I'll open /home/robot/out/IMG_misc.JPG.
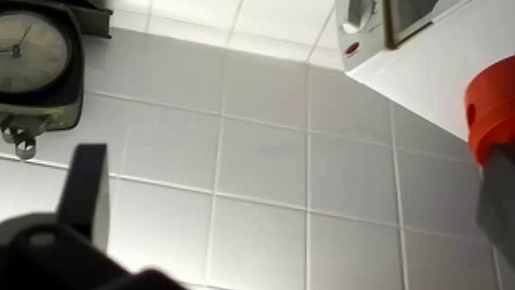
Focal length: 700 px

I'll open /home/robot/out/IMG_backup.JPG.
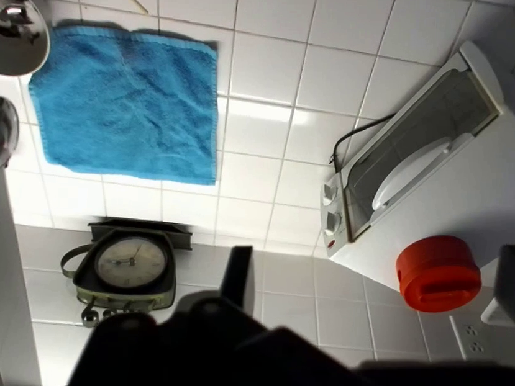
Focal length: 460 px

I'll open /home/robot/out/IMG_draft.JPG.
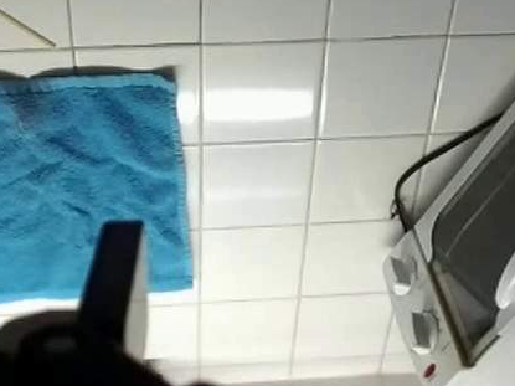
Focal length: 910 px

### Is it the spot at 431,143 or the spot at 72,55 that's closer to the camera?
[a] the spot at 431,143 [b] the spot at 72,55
b

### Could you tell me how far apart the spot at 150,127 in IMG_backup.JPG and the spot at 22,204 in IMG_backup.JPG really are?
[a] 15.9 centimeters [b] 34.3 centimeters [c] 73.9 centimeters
b

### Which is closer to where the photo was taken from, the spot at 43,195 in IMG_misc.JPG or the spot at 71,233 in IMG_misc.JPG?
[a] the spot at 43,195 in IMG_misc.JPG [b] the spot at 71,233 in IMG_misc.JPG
b

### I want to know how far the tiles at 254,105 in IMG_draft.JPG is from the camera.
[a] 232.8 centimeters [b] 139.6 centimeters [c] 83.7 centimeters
c

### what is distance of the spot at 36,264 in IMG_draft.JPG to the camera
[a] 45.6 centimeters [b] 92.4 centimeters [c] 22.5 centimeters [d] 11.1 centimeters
b

